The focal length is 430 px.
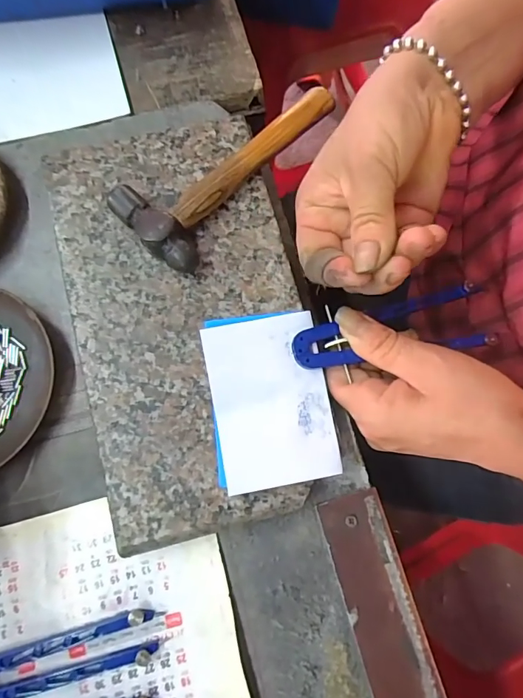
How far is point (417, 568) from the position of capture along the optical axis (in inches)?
28.54

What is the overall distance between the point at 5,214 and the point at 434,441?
0.950 feet

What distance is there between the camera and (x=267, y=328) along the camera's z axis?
25.1cm

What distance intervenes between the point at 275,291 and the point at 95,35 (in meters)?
0.260

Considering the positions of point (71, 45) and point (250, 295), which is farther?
point (71, 45)

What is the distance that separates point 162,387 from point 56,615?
138 mm

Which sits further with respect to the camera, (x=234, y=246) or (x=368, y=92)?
(x=234, y=246)

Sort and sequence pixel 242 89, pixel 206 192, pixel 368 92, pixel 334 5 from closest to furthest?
pixel 368 92
pixel 206 192
pixel 242 89
pixel 334 5

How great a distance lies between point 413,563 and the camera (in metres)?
0.728

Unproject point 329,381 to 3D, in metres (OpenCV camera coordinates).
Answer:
(0.039, 0.019, 0.246)

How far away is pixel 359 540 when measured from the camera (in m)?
0.249

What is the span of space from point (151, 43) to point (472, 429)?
0.352 meters

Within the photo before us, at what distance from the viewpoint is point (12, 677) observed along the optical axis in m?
0.229

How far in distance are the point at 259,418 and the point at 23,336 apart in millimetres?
154

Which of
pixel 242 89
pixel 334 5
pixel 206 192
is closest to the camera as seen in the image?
pixel 206 192

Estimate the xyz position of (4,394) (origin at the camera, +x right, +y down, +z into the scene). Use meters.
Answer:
(-0.153, 0.027, 0.258)

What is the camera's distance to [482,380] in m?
0.212

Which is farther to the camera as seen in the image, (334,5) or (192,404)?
(334,5)

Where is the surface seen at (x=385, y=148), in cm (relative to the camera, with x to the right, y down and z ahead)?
(5.9, -9.6, 20.6)

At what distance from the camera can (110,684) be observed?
23.3 cm

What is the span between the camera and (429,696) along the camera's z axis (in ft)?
0.761

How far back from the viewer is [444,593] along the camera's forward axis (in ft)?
2.825

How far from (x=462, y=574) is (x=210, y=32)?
975 millimetres
